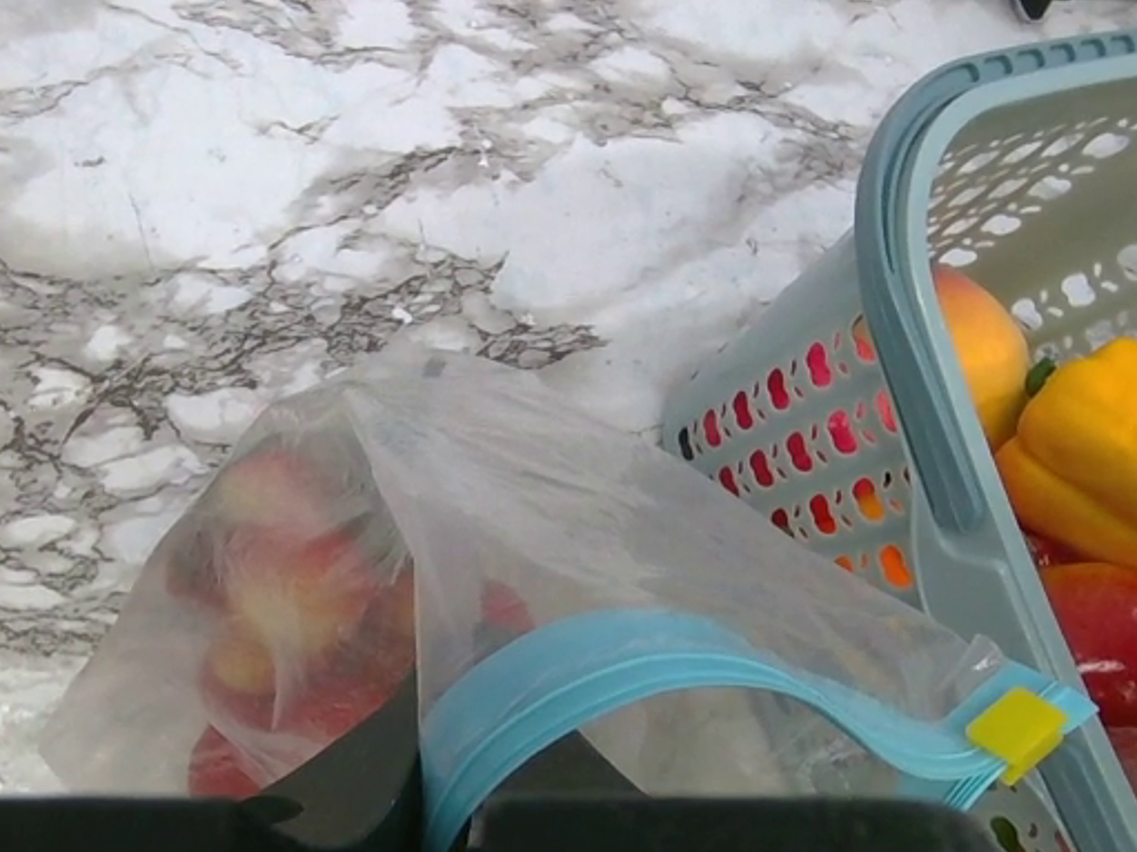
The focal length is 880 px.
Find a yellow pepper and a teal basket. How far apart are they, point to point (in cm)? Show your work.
Yellow pepper: at (1111, 466), depth ≈ 30.2 cm
Teal basket: at (1051, 170), depth ≈ 31.6 cm
Offset across the image ≈ 11.0 cm
Depth offset = 31.6 − 30.2 = 1.4 cm
Straight-line distance = √(offset across the image² + depth offset²) = √(11.0² + 1.4²) = 11.1 cm
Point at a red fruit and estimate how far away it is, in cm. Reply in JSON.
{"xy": [1124, 637], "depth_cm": 29.4}
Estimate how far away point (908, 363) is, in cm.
22.1
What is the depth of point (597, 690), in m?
0.098
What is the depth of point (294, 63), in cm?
36.2
